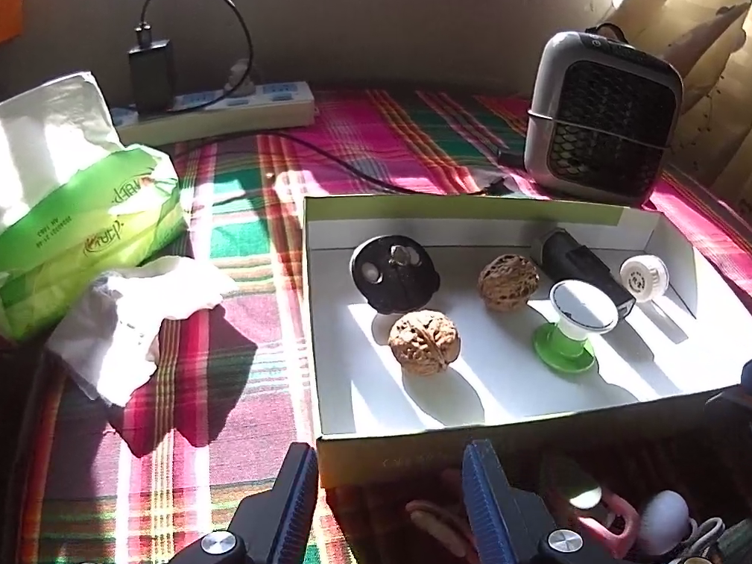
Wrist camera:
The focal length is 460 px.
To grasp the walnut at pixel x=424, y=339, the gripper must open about 0.028m.
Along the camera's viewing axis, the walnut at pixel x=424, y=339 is 0.184m out.
